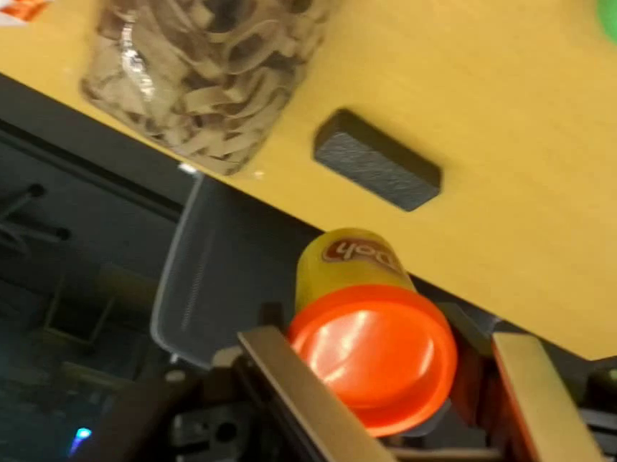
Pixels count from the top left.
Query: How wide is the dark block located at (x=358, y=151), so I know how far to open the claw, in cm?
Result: 5.4 cm
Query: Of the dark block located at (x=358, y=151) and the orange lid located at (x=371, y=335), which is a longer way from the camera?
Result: the dark block
